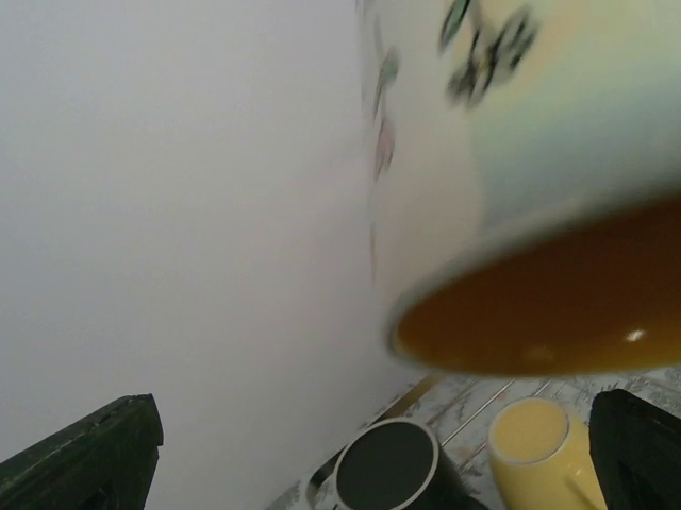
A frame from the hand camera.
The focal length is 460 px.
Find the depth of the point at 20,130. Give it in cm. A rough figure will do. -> 40
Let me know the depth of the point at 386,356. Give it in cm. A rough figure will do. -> 58
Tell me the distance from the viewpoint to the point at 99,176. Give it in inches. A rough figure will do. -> 17
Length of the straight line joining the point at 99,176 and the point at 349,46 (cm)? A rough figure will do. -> 28
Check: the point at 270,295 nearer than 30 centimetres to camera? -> Nope.
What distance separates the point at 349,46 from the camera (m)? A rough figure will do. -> 0.49
